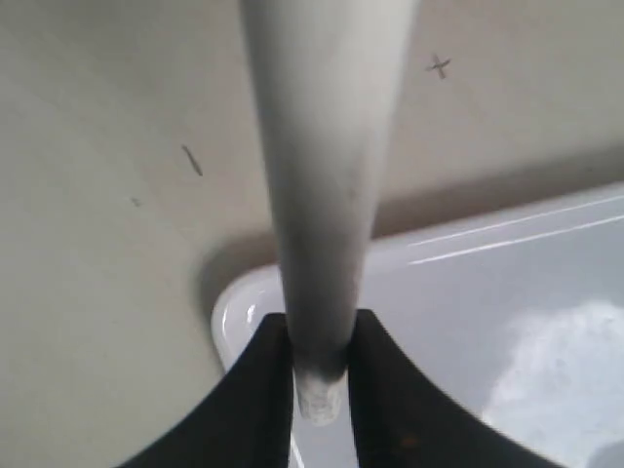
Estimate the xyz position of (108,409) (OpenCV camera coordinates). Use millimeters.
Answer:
(-104, 100, 251)

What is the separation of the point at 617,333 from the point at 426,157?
12.6cm

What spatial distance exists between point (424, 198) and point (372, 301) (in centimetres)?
5.4

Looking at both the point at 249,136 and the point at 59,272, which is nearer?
the point at 249,136

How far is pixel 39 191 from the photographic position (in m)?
0.211

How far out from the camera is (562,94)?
0.190m

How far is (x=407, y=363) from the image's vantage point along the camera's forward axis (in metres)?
0.091

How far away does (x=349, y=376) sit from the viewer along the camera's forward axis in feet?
0.355

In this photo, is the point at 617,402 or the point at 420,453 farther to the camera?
the point at 617,402

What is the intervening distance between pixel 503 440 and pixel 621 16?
0.177 meters

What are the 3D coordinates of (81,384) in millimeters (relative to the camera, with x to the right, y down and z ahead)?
(-116, 86, 247)

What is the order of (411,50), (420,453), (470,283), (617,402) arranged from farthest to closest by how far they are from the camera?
(617,402)
(470,283)
(411,50)
(420,453)

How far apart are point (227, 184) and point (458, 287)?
0.373 feet

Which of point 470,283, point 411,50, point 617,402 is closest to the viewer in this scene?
point 411,50

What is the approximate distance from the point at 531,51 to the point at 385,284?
0.112 metres

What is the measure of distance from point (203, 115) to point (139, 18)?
4.2 centimetres

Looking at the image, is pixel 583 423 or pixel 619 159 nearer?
pixel 619 159

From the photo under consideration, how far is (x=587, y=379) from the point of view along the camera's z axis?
0.235 meters

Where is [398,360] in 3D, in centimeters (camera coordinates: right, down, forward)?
(1.7, 2.7, 9.1)

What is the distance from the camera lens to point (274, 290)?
22.1cm

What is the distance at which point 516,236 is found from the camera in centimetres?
20.9

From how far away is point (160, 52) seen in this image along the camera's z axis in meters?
0.187

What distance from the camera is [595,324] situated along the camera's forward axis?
0.737 feet
